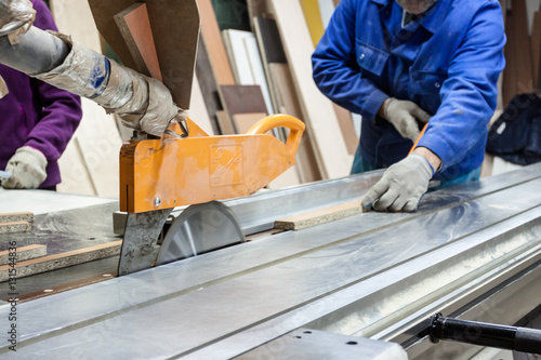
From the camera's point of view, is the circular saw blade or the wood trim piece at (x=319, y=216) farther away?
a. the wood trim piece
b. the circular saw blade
a. the wood trim piece
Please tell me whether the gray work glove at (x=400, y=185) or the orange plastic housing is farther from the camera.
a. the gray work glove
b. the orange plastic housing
a. the gray work glove
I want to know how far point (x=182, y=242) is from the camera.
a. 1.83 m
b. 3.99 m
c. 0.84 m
a. 1.83 m
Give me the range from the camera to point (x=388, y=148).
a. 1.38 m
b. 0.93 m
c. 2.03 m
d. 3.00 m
d. 3.00 m
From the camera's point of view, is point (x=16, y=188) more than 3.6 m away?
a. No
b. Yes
a. No
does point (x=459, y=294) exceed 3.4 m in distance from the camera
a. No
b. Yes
a. No
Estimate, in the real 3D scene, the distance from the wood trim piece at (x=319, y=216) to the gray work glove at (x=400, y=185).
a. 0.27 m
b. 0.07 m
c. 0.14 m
a. 0.27 m
